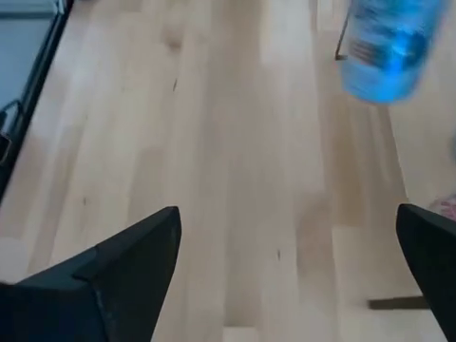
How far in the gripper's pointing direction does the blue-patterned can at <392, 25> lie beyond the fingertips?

Around 10.2 cm

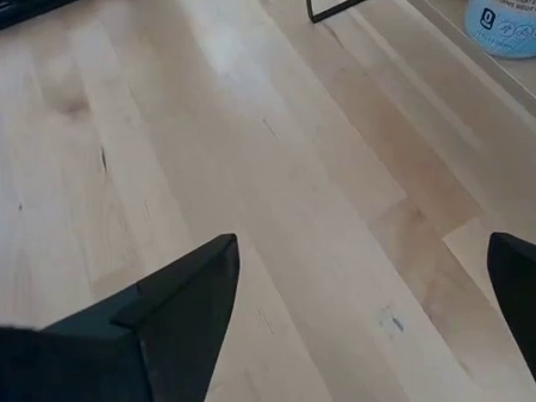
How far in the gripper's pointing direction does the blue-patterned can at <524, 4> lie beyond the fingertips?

Around 11.6 cm

